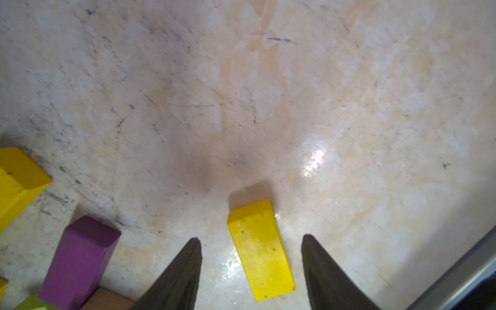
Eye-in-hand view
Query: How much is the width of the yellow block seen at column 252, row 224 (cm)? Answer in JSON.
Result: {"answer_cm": 2.9}
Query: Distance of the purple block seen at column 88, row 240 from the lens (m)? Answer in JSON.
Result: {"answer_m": 0.112}
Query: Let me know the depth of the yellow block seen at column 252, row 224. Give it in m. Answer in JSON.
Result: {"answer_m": 0.109}
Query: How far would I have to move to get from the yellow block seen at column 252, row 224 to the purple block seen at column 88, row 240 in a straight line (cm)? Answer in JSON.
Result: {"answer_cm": 10.6}
